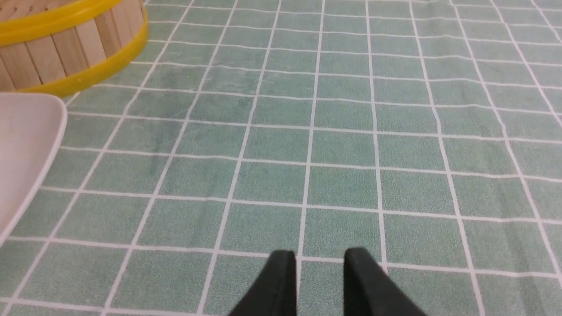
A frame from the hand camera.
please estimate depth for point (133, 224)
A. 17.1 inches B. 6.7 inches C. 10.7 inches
C
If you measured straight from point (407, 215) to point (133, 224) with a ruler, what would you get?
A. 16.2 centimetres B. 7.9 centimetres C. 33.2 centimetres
A
